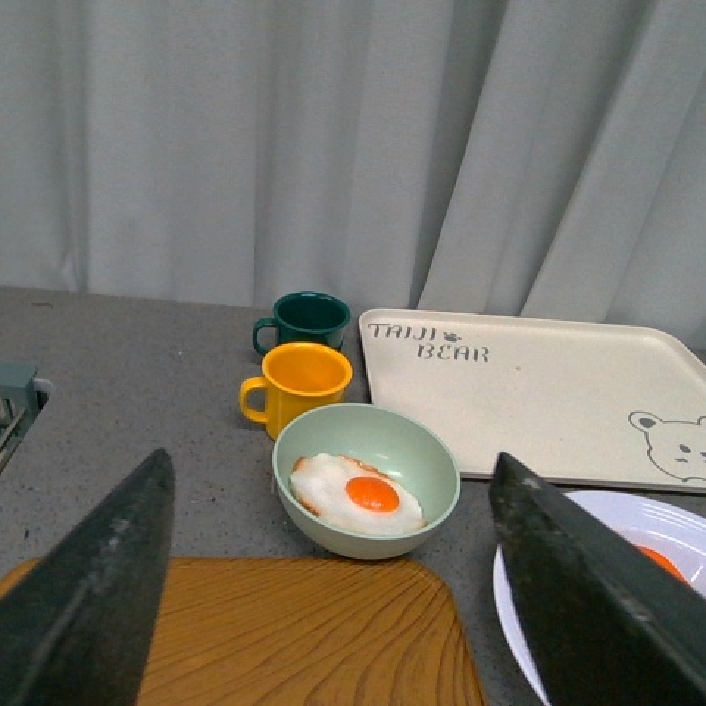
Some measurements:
Fingertips to the pale green bowl seen at [374, 433]: how far? [centimeters] Just the number. 38.5
Lateral offset direction of the fried egg seen at [356, 496] relative to the TCP: left or right? right
What distance along the pointing axis separates the jaws from the fried egg seen at [356, 496]? [centimeters] Just the number. 24.8
